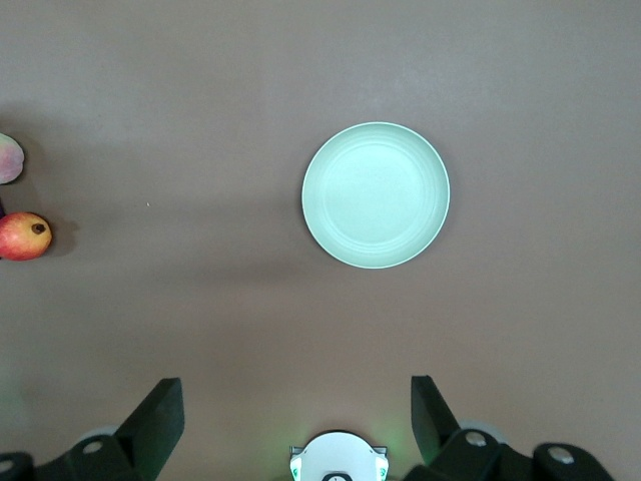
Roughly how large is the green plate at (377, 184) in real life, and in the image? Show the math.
True span ≈ 22.4 cm
Opposite edges: (302, 195), (449, 195)
Span in the image = 449 - 302 = 147 px
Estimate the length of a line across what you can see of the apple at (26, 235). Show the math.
True span ≈ 7.4 cm
Opposite edges: (26, 212), (26, 260)
Span in the image = 260 - 212 = 48 px
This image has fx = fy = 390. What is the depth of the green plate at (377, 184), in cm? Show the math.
Distance from the camera = focal length · true span / span in the image = 390 · 22.4 / 147 = 59.4 cm
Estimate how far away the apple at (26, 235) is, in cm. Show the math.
Distance from the camera = focal length · true span / span in the image = 390 · 7.4 / 48 = 60.1 cm
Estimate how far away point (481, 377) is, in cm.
68.8
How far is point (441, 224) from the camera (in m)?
0.60
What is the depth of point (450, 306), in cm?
65.6
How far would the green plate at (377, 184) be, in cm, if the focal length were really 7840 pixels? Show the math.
Distance from the camera = focal length · true span / span in the image = 7840 · 22.4 / 147 = 1194.7 cm
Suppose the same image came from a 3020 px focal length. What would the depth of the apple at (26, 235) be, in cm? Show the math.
Distance from the camera = focal length · true span / span in the image = 3020 · 7.4 / 48 = 465.6 cm
